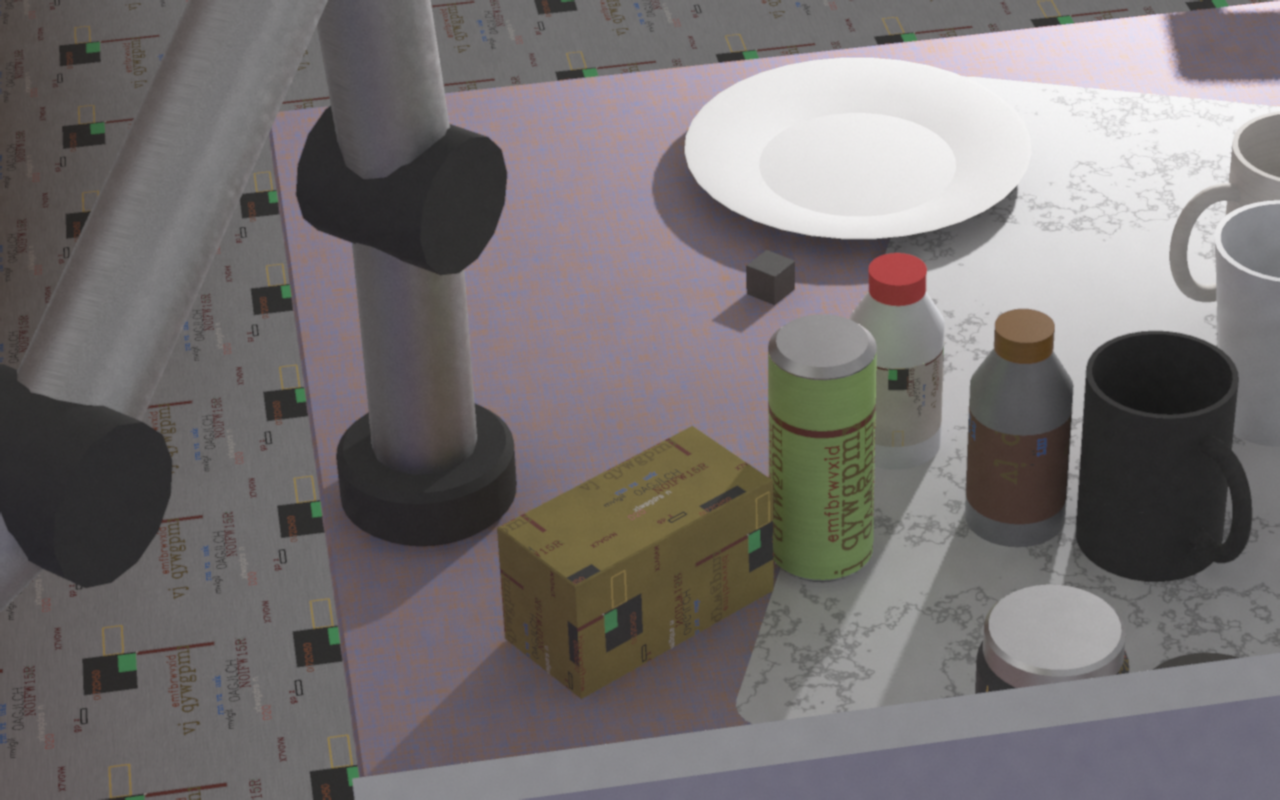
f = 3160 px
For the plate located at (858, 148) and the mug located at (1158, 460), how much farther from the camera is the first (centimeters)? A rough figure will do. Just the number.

38

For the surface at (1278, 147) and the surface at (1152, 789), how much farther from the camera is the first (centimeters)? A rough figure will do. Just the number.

72

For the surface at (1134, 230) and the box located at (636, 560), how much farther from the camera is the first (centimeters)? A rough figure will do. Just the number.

34

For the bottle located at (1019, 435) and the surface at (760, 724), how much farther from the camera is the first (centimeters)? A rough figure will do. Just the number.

56

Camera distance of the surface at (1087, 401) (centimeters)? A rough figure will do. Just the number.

156

